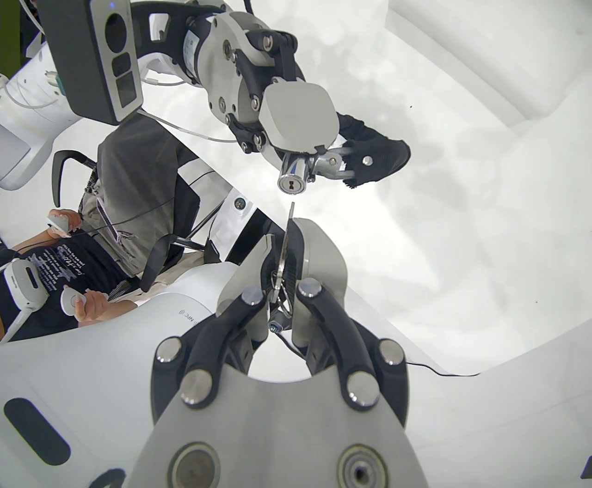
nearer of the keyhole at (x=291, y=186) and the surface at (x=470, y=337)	keyhole at (x=291, y=186)
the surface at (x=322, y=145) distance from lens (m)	0.143
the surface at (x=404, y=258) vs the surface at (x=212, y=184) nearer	surface at (x=404, y=258)
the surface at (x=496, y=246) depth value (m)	0.333
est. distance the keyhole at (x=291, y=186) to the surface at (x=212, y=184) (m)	1.058
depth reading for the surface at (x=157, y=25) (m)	0.152
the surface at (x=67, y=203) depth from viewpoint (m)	1.902
